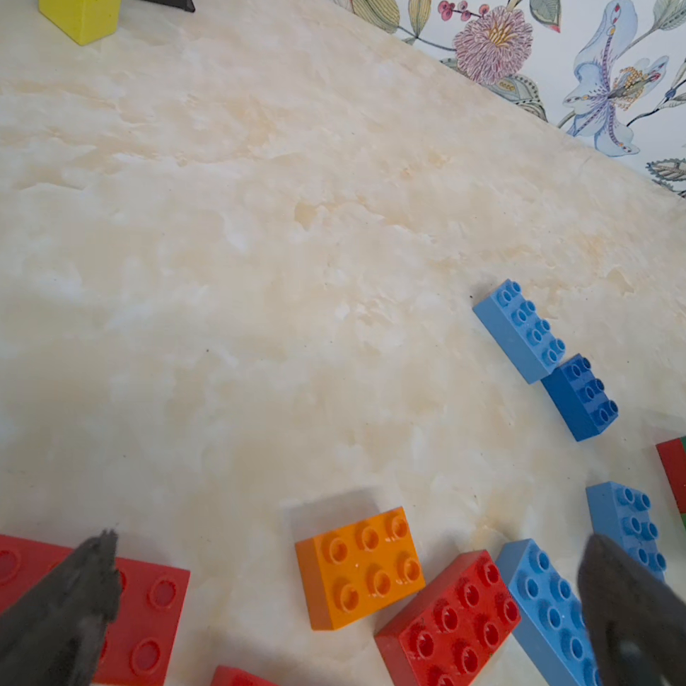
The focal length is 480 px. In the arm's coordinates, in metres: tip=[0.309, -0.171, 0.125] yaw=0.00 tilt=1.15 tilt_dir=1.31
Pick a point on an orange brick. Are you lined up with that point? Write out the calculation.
Orange brick: at (362, 566)
Where the gripper would land if lowered straight down: (199, 605)
Gap right in the picture: about 0.059 m
Gap up in the picture: about 0.013 m
Picture right, in the arm's axes = (cos(yaw), sin(yaw)) = (cos(0.00), sin(0.00)) = (1.000, 0.000)
Picture up, in the arm's axes = (-sin(yaw), cos(yaw)) = (0.000, 1.000)
Move = gap right * picture right + gap up * picture up = 0.059 * (1.000, 0.000) + 0.013 * (0.000, 1.000) = (0.059, 0.013) m
Target = tip + move = (0.309, -0.171) + (0.059, 0.013) = (0.368, -0.158) m
Length of the move = sqrt(0.059^2 + 0.013^2) = 0.060 m
Lined up (within 0.02 m)? 0.060 >= 0.02, so no
